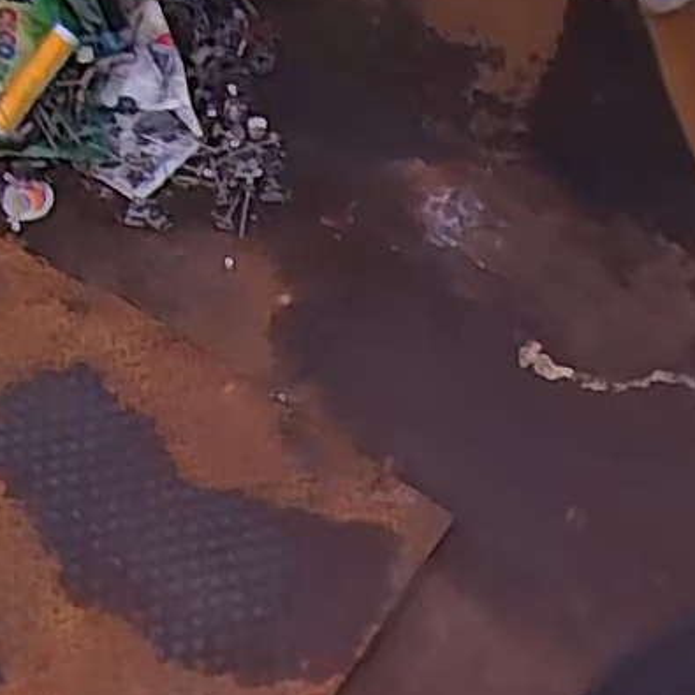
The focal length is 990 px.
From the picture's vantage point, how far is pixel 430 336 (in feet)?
5.072

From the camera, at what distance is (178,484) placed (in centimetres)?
137.1

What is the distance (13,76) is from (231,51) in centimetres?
35.0

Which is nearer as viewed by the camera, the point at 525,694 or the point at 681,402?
the point at 525,694

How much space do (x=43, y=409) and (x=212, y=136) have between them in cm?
51.9

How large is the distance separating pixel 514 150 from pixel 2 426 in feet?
3.118

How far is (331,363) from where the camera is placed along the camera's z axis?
1492 mm

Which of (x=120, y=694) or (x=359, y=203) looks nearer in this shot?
(x=120, y=694)

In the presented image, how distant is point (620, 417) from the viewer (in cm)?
151.9

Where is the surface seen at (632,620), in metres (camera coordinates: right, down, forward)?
(0.409, 0.391, 1.411)

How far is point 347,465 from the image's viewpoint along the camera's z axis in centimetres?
141.4

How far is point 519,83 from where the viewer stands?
67.97 inches

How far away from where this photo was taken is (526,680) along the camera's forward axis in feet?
4.453

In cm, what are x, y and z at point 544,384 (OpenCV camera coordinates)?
(30.5, 5.7, 153.4)

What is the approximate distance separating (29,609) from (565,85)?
1174mm

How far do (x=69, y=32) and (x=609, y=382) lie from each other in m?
0.978

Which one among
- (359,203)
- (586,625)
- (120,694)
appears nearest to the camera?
(120,694)

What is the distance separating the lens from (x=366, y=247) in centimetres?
156.5

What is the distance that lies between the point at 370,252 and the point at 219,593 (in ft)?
1.906

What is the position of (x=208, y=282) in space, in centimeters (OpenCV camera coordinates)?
(-21.3, -9.9, 151.2)

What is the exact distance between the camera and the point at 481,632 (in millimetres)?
1377

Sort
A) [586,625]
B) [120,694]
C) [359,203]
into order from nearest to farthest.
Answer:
1. [120,694]
2. [586,625]
3. [359,203]
